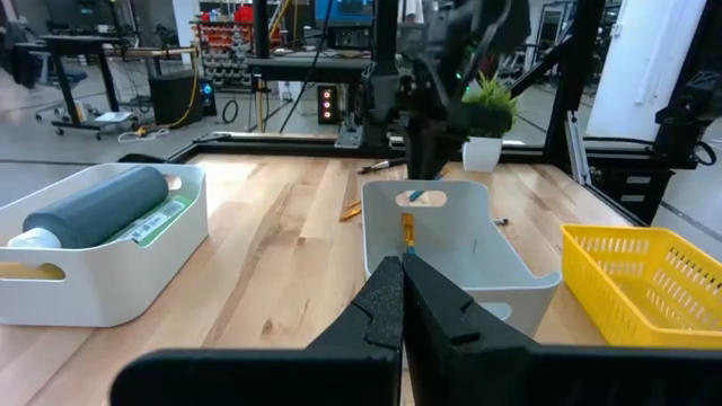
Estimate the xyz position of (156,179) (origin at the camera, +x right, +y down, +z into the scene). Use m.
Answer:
(-0.235, -0.030, 0.411)

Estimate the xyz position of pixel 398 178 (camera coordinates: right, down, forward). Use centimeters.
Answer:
(6.0, -4.8, 63.6)

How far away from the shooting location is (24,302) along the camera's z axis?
295 millimetres

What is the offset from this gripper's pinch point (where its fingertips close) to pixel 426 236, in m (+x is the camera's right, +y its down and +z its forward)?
(0.061, 0.015, 0.307)

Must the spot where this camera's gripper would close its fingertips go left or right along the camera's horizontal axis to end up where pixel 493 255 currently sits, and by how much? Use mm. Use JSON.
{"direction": "right", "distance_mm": 117}

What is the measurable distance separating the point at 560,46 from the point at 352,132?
0.423 meters

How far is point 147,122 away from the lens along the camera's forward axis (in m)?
3.463

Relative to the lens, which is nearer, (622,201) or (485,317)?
(485,317)

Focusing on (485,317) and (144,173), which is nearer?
(485,317)

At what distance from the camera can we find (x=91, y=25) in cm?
323.8

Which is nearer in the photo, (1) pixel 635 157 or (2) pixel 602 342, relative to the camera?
(2) pixel 602 342

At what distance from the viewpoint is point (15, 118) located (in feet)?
11.851

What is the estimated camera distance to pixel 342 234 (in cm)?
46.6

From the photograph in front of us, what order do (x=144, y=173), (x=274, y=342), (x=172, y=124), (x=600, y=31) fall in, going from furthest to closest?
(x=172, y=124)
(x=600, y=31)
(x=144, y=173)
(x=274, y=342)

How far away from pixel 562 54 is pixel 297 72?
74.5cm

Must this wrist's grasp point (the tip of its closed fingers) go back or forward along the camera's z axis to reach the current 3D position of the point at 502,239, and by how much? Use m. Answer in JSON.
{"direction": "forward", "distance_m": 0.239}

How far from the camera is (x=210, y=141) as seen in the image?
74.7 cm

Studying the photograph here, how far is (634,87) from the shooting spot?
279.7 cm

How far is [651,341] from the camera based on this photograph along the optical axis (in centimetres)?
25.9

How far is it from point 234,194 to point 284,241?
0.551 ft

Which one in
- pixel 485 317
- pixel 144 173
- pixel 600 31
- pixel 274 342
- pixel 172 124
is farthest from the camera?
pixel 172 124

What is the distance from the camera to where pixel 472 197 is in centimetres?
39.8

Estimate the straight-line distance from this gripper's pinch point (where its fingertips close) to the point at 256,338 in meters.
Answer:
0.240

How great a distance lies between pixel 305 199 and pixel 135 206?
23.0cm

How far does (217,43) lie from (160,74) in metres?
0.640

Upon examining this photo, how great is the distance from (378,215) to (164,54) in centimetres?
360.3

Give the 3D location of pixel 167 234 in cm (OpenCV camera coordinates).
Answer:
(-19.1, 2.7, 35.2)
